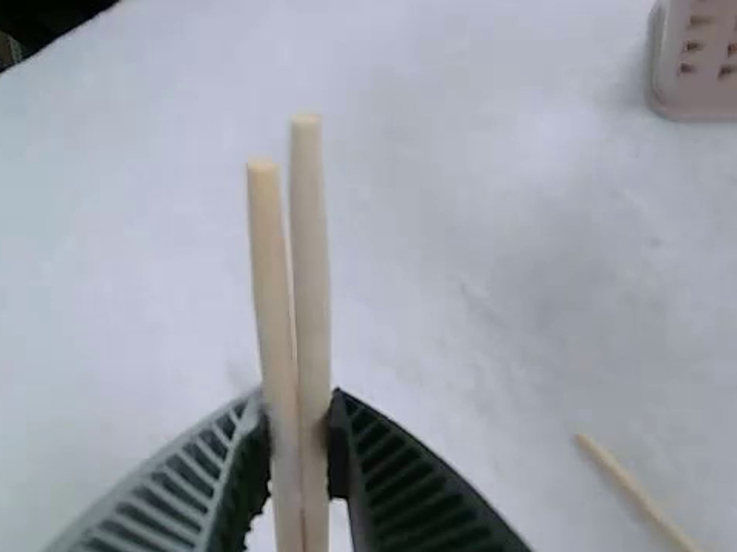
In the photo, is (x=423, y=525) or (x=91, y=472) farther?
(x=91, y=472)

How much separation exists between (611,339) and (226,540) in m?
0.235

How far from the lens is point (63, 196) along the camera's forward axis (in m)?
0.377

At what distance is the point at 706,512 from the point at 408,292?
0.472ft

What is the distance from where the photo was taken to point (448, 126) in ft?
1.103

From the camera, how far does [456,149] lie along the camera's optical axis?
33.3 cm

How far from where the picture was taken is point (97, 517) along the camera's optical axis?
0.310 ft

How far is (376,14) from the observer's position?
0.359m

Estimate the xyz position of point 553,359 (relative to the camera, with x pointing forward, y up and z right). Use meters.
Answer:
(0.302, -0.035, 0.077)

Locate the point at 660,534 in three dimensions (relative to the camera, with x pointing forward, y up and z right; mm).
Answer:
(278, -98, 111)

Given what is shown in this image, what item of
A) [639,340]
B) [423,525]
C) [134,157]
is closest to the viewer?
[423,525]

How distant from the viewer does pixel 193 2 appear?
38.8 cm

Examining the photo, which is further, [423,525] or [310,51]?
[310,51]

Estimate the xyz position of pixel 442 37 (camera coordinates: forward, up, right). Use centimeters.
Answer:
(34.8, 11.7, 3.6)

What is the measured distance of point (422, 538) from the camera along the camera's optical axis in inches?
3.79

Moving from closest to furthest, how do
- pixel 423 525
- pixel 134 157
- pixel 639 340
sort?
pixel 423 525, pixel 639 340, pixel 134 157

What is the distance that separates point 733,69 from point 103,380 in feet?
1.042

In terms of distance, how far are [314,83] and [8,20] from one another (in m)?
0.414

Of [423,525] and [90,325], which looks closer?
[423,525]

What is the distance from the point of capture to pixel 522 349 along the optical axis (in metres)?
0.306

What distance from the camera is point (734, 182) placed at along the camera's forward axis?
305mm

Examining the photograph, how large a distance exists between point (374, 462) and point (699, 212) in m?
0.241

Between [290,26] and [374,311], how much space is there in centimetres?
16.2
